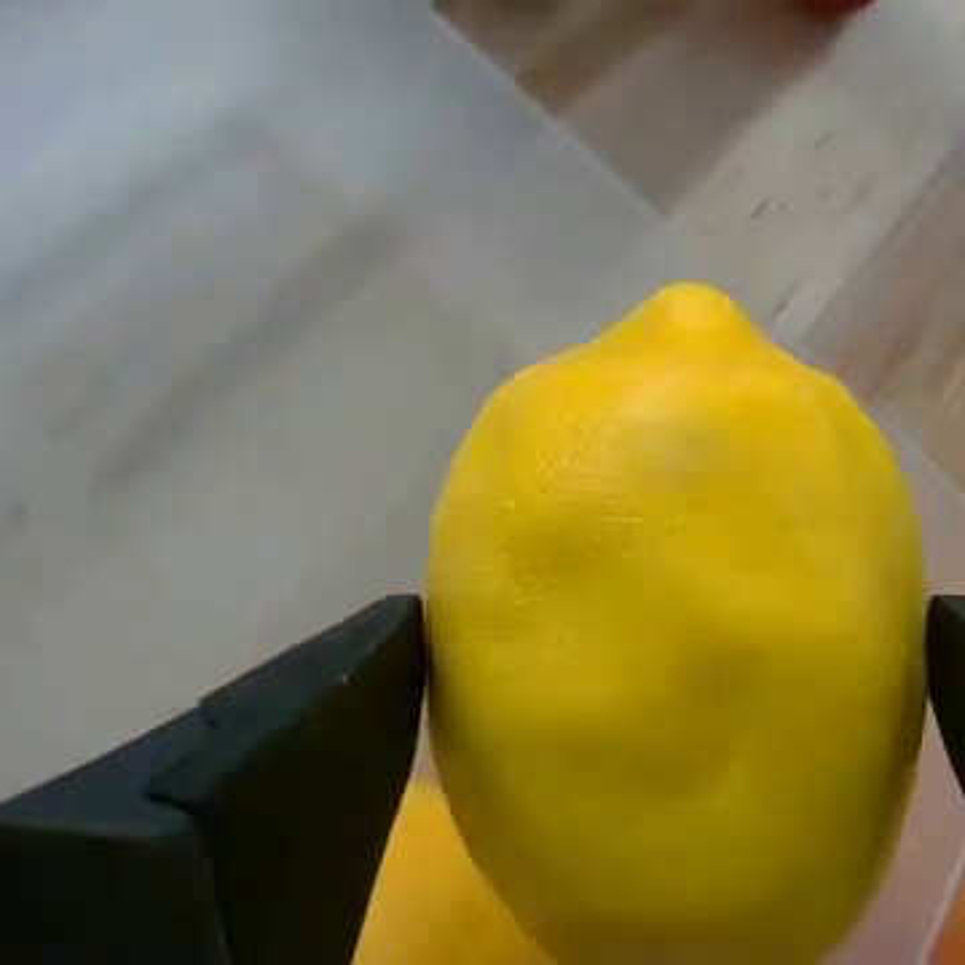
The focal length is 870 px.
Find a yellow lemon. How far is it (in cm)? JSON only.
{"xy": [676, 617], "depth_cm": 8.9}
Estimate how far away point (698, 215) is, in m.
0.27
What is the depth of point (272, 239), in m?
0.21
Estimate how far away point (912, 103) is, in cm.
32.3
